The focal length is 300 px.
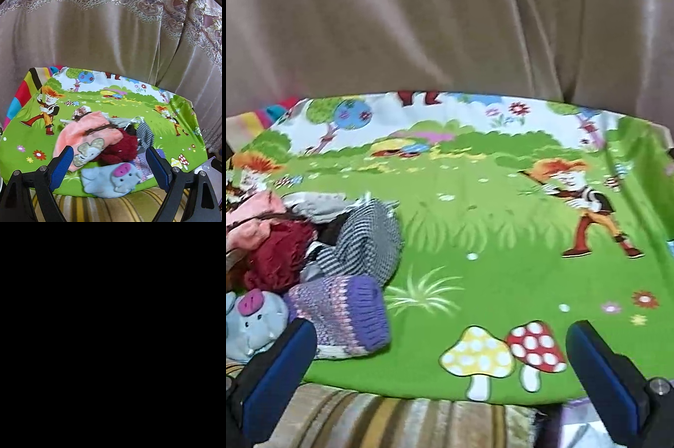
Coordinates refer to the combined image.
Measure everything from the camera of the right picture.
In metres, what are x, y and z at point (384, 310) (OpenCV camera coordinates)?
(-0.057, 0.076, 0.256)

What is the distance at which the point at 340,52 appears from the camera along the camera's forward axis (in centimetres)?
57.0

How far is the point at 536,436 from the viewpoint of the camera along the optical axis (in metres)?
0.206

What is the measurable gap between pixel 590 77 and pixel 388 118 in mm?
474

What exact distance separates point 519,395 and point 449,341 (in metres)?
0.082

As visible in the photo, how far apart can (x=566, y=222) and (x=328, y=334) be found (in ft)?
1.060

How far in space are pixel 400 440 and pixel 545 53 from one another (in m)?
0.684

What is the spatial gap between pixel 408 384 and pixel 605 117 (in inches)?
24.84

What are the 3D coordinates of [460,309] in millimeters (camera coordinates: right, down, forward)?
(11, 84, 293)

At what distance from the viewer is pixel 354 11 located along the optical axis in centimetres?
49.0

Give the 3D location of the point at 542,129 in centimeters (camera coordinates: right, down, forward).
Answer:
(20.1, -20.4, 61.8)

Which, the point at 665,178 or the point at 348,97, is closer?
the point at 665,178

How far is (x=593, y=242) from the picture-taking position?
36.4 centimetres

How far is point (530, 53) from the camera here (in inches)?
22.07

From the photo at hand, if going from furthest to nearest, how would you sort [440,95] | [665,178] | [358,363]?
[440,95]
[665,178]
[358,363]

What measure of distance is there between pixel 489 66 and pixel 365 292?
1.826 feet

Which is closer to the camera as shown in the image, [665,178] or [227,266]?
[227,266]

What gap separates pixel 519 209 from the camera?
41.7 cm

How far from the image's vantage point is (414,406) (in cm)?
20.0

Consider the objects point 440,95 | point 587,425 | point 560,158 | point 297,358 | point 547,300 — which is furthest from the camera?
point 440,95

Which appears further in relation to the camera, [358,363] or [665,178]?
[665,178]

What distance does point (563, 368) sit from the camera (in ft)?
0.781

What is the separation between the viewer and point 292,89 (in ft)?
2.137
